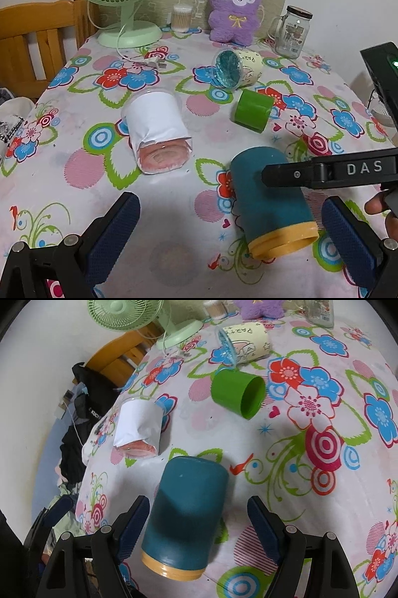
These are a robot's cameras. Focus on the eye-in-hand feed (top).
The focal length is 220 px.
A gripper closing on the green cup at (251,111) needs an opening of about 5 centimeters.
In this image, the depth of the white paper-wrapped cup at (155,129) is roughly 21 centimeters.
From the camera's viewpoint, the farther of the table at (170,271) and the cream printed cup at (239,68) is the cream printed cup.
